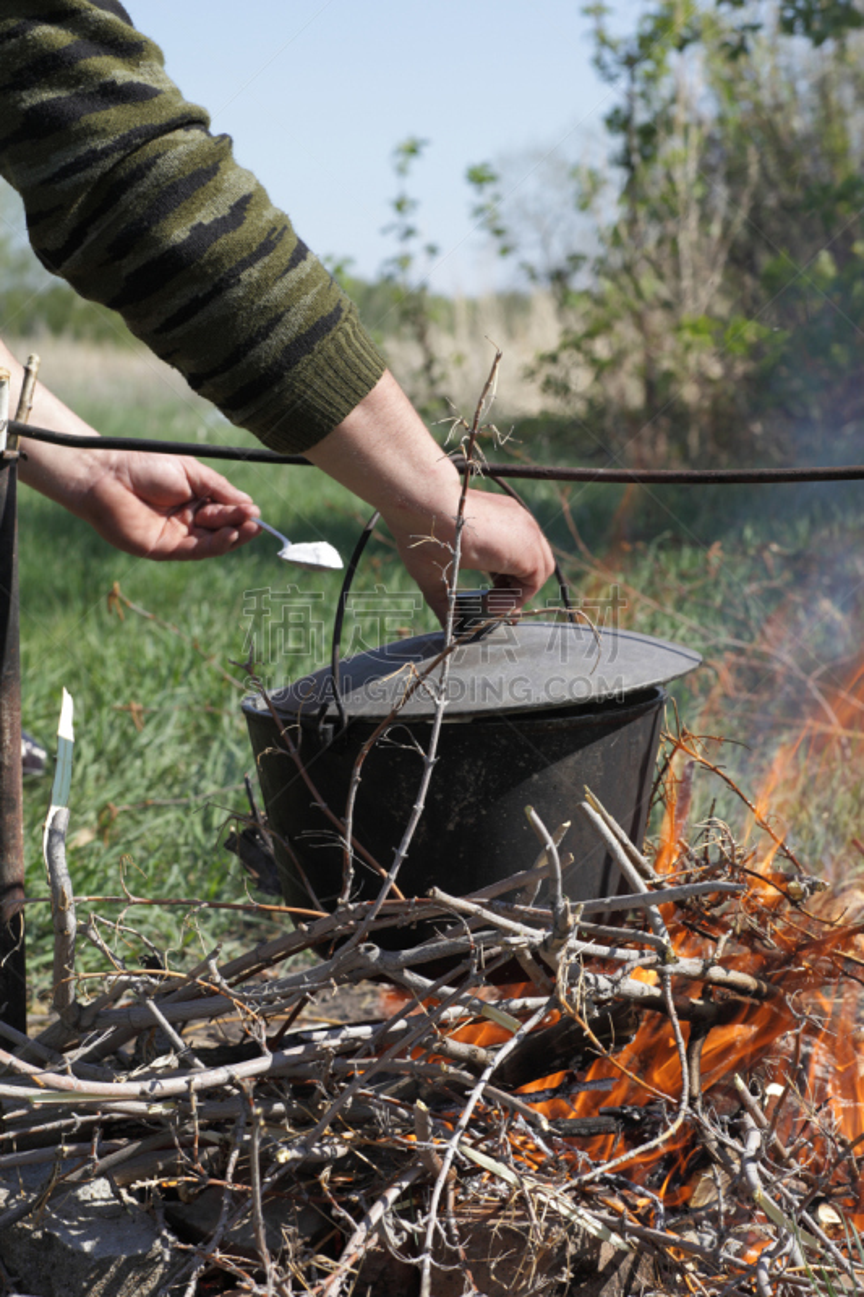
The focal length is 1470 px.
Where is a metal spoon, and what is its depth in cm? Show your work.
Pixel: (305, 552)
Opposite edges: (255, 519), (341, 566)
Size in pixels = √((341 - 255)² + (566 - 519)²) = 98 px
Real size ≈ 6.8 cm
Depth = focal length · real size / size in pixels = 1470 · 6.8 / 98 = 102.0 cm
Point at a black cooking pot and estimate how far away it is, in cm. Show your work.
Pixel: (483, 759)
Opposite edges: (266, 808), (697, 662)
Size in pixels = √((697 - 266)² + (808 - 662)²) = 455 px
Real size ≈ 30.1 cm
Depth = focal length · real size / size in pixels = 1470 · 30.1 / 455 = 97.2 cm
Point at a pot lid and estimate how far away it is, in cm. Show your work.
Pixel: (493, 673)
Opposite edges: (247, 699), (697, 654)
Size in pixels = √((697 - 247)² + (699 - 654)²) = 452 px
Real size ≈ 30.5 cm
Depth = focal length · real size / size in pixels = 1470 · 30.5 / 452 = 99.2 cm
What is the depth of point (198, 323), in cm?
88.1
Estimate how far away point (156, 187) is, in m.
0.863
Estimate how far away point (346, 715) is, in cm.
95.1
